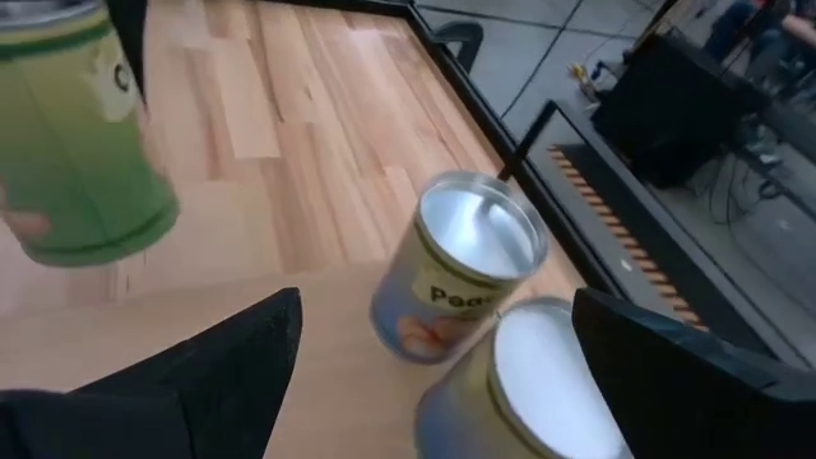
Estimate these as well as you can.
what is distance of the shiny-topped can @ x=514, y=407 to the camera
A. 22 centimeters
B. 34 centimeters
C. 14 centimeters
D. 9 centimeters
C
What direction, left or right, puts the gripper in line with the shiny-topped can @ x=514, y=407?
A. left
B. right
B
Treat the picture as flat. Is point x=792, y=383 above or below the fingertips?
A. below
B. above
A
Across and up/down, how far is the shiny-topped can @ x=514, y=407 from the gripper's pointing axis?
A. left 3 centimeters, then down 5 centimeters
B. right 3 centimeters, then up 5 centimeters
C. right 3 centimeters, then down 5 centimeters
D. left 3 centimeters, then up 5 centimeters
C
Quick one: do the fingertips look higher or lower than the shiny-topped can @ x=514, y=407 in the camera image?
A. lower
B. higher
B
